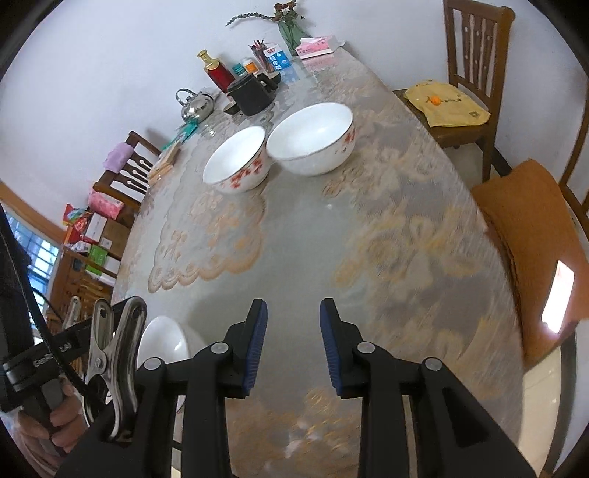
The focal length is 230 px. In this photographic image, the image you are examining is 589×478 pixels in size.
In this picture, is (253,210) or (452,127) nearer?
(253,210)

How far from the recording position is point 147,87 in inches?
31.34

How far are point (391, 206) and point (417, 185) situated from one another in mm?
45

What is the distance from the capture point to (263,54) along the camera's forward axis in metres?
0.640

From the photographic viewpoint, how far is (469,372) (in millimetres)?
130

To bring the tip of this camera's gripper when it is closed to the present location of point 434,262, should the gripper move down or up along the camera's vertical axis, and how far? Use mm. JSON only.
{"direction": "up", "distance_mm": 20}

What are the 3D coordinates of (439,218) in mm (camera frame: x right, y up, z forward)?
(153, 29, 206)

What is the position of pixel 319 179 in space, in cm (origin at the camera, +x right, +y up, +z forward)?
(3.3, 9.4, 30.7)

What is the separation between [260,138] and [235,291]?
0.241 m

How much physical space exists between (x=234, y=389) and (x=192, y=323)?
0.275m

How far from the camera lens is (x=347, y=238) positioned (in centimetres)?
24.7

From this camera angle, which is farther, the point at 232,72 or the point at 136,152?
the point at 136,152

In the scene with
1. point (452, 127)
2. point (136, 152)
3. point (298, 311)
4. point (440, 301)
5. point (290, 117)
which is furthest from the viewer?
point (136, 152)

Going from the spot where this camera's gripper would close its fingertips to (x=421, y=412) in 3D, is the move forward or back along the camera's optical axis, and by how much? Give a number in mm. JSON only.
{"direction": "back", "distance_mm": 79}

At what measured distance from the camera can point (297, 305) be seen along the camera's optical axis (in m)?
0.238

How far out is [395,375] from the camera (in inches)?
2.40

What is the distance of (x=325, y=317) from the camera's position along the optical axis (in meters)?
0.104

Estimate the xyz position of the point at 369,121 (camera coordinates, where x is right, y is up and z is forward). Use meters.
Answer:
(0.122, 0.207, 0.320)

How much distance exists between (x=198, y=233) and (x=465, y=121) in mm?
958

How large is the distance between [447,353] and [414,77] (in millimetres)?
1185

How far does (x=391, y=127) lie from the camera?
0.294 metres

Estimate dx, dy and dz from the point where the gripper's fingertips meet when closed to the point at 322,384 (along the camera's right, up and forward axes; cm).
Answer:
(2.4, -9.6, 5.8)

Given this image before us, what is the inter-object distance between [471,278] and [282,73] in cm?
84.4

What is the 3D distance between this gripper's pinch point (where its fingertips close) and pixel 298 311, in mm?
110

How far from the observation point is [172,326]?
0.227 metres

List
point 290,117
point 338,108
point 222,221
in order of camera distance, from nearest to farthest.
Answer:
point 338,108
point 290,117
point 222,221

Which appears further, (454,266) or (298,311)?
(298,311)
